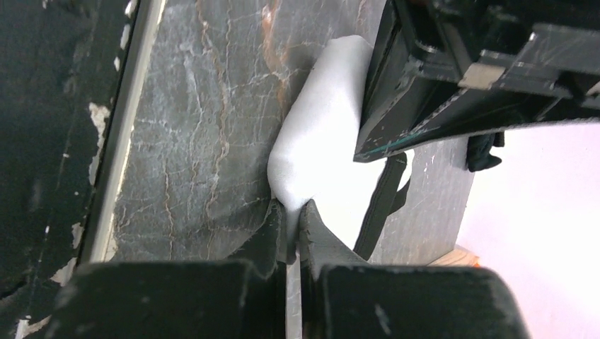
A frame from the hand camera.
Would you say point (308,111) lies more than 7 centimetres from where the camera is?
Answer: yes
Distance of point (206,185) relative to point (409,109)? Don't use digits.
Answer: nine centimetres
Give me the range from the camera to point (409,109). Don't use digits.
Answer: thirteen centimetres
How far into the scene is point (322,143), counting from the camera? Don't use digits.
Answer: fourteen centimetres
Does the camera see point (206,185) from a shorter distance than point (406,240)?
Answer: yes
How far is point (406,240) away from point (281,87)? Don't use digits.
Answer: twenty-eight centimetres
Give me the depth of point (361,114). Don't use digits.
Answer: fifteen centimetres
